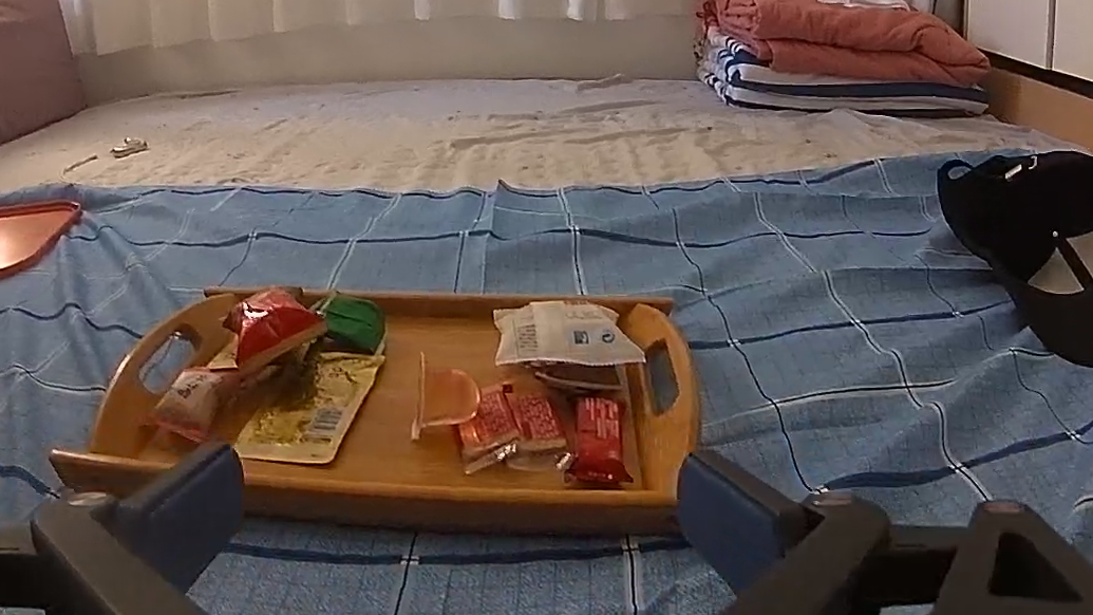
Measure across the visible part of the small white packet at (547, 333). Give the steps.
Real size ≈ 7.9 cm
Edge pixels: (501, 333), (623, 333)
Size in pixels = 623 - 501 = 122 px
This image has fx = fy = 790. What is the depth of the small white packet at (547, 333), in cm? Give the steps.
Depth = focal length * real size / size in pixels = 790 * 7.9 / 122 = 51.2 cm
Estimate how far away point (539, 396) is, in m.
0.478
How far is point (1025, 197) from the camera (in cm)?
60.7
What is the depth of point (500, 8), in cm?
168.3
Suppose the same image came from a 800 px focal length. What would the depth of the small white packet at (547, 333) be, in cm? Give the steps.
Depth = focal length * real size / size in pixels = 800 * 7.9 / 122 = 51.8 cm
